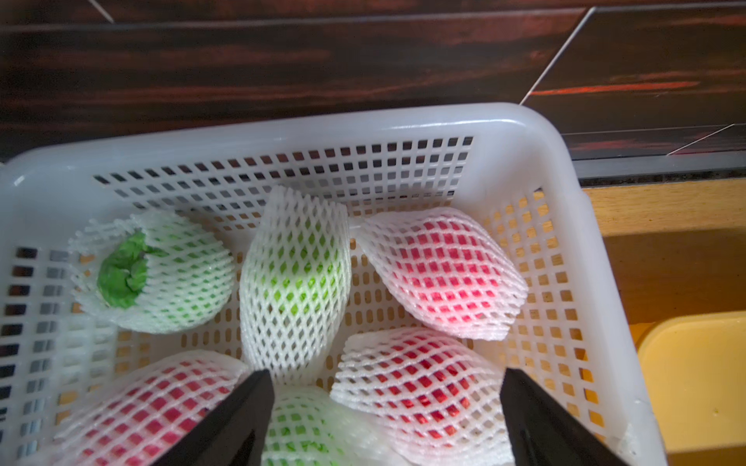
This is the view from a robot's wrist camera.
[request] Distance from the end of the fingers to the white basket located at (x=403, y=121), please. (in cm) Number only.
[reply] 13.4
